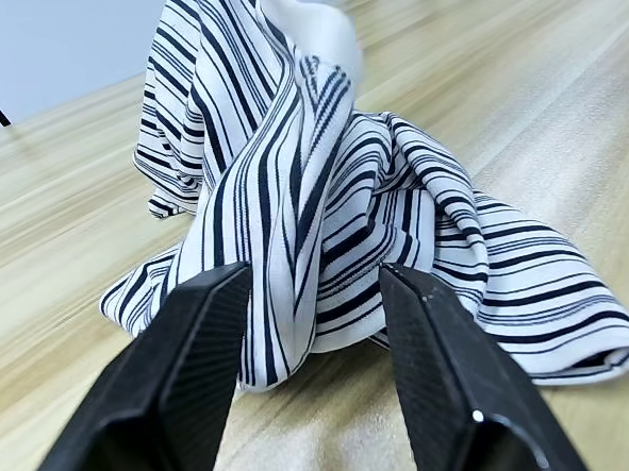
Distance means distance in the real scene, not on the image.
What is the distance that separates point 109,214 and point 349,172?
0.224 metres

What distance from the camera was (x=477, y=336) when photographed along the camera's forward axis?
59mm

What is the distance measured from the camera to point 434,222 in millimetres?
150

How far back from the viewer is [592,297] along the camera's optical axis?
11.1 centimetres

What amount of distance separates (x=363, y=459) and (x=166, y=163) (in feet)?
0.632

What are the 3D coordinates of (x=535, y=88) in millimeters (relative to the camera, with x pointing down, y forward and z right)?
(-118, 264, 179)

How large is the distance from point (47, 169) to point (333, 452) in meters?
0.465

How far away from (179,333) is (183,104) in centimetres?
16.0

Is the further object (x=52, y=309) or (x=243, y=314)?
(x=52, y=309)

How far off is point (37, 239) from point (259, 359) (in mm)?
260

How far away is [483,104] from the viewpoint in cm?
26.3

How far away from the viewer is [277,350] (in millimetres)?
102

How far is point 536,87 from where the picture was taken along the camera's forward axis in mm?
265

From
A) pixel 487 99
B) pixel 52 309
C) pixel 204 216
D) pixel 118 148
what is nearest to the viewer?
pixel 204 216

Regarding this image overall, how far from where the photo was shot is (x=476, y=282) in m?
0.125

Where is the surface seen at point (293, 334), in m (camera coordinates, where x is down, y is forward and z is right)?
(0.032, 0.102, -0.007)

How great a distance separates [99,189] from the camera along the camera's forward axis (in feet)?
1.029

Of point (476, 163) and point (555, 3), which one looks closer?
point (476, 163)

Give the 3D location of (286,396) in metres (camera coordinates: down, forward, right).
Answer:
(0.060, 0.117, -0.010)

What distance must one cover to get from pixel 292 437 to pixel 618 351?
10.9cm

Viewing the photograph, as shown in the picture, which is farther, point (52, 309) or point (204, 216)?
point (52, 309)

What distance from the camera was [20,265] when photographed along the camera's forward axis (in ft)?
0.781

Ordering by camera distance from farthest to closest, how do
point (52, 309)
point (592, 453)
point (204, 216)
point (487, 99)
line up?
point (487, 99) > point (52, 309) > point (204, 216) > point (592, 453)
